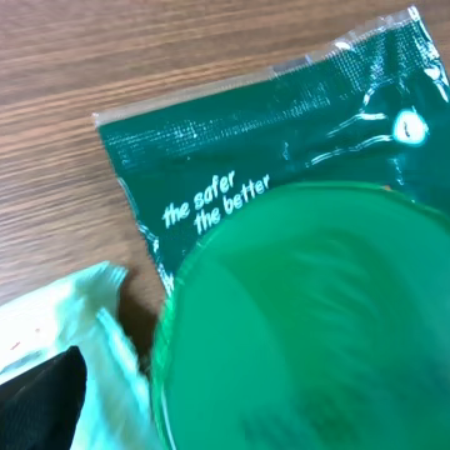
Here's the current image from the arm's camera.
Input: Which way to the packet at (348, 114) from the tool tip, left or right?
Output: right
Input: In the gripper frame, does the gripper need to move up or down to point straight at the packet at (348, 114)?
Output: up
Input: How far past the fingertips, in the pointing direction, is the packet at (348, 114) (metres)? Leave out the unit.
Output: 0.114
